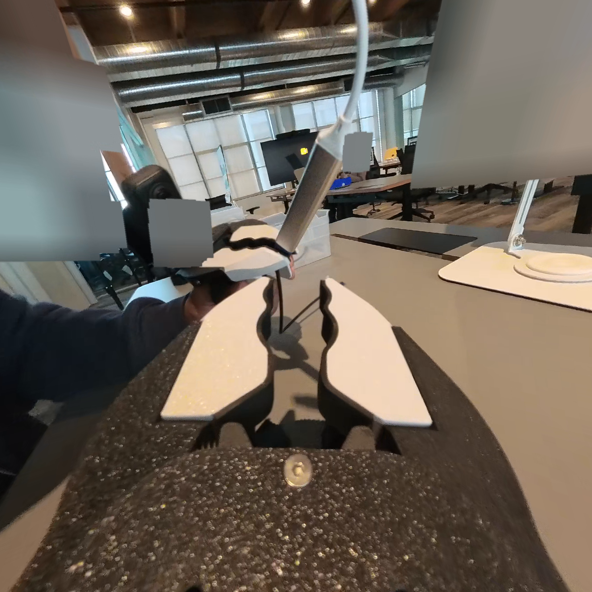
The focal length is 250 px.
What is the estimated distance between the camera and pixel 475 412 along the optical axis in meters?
0.066

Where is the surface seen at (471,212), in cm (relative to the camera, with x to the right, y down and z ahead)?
(236.4, -112.1, 333.8)

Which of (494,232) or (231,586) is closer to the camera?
(231,586)

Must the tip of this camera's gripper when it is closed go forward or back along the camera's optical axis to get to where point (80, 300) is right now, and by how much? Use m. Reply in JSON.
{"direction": "forward", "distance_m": 3.242}

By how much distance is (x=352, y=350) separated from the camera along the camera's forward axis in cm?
8.4

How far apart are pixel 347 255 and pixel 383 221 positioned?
291 millimetres

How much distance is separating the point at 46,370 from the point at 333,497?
1.267ft

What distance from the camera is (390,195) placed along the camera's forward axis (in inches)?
100.24

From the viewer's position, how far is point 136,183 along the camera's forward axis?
218mm

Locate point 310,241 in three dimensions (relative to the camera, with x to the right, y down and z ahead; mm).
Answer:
(31, -119, 539)

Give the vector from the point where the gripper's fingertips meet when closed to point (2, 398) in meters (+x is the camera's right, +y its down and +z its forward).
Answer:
(-0.316, 0.119, 0.123)

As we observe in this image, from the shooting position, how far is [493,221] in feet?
9.307

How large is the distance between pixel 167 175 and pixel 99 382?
0.870 feet

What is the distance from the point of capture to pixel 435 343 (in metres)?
0.250

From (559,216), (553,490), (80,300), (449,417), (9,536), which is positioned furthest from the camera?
(80,300)

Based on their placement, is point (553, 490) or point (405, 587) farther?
point (553, 490)

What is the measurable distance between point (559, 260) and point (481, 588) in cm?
41.6

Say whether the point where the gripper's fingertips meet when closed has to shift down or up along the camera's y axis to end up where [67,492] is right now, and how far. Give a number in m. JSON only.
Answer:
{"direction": "down", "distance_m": 0.047}

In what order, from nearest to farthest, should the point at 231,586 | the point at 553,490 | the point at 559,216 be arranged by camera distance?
the point at 231,586, the point at 553,490, the point at 559,216

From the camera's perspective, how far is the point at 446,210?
3.743 m

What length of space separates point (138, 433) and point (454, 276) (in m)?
0.398

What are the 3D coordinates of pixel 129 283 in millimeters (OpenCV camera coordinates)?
(-2685, -197, 4017)

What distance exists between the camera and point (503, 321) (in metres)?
0.254

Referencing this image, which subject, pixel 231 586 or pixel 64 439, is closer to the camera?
pixel 231 586

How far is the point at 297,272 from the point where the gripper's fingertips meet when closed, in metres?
0.391

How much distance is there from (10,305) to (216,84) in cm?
574.8

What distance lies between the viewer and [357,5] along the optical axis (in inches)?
3.87
